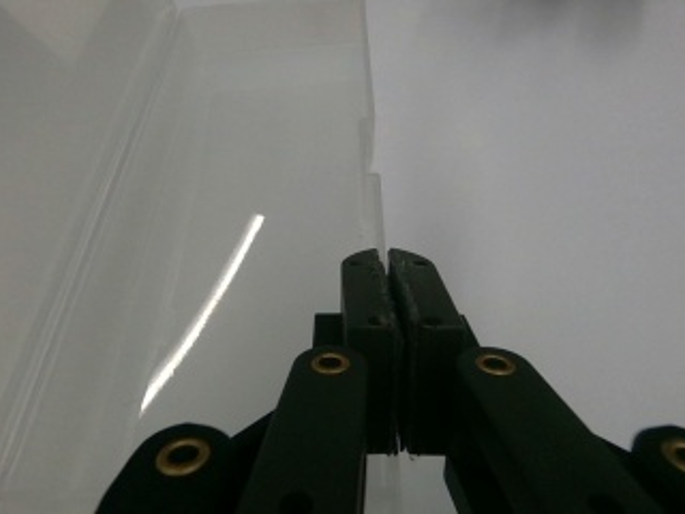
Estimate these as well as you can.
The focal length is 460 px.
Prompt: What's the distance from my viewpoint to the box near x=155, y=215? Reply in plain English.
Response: The box near x=155, y=215 sits 8.1 inches from the camera.

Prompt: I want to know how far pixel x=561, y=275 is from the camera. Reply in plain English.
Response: The z-distance from the camera to pixel x=561, y=275 is 6.1 inches.

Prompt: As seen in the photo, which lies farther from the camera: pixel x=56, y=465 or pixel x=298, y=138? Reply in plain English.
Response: Between pixel x=56, y=465 and pixel x=298, y=138, the object deeper in the scene is pixel x=298, y=138.

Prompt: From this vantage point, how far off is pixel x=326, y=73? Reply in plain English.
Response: The depth at pixel x=326, y=73 is 9.3 inches.

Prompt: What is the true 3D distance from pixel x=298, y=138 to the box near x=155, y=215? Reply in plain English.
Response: Pixel x=298, y=138 and the box near x=155, y=215 are 2.9 inches apart.

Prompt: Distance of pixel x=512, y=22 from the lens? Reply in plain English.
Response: The depth at pixel x=512, y=22 is 9.0 inches.

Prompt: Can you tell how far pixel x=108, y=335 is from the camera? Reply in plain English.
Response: The z-distance from the camera to pixel x=108, y=335 is 7.1 inches.

